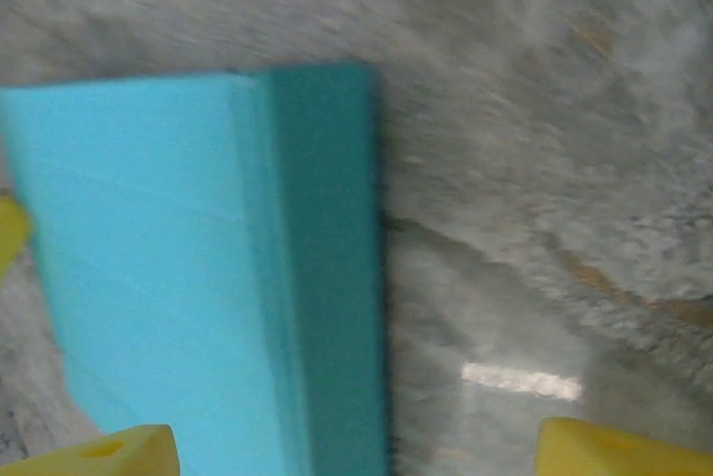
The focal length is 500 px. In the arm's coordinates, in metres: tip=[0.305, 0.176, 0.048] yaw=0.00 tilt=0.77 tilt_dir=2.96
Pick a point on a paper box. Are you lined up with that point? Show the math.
Paper box: pixel (184, 281)
Where the gripper would land, going straight down: (458, 372)
Error right in the image ≈ -0.065 m
Error up in the image ≈ 0.015 m
Image right, in the arm's axes = (cos(yaw), sin(yaw)) = (cos(0.00), sin(0.00)) = (1.000, 0.000)
Image up, in the arm's axes = (-sin(yaw), cos(yaw)) = (0.000, 1.000)
Move = error right × image right + error up × image up = -0.065 × (1.000, 0.000) + 0.015 × (0.000, 1.000) = (-0.065, 0.015) m
New position = tip + move = (0.305, 0.176) + (-0.065, 0.015) = (0.240, 0.191) m
Distance to move = √((-0.065)² + 0.015²) = 0.067 m
Lined up (within 0.02 m)? 0.067 ≥ 0.02, so no
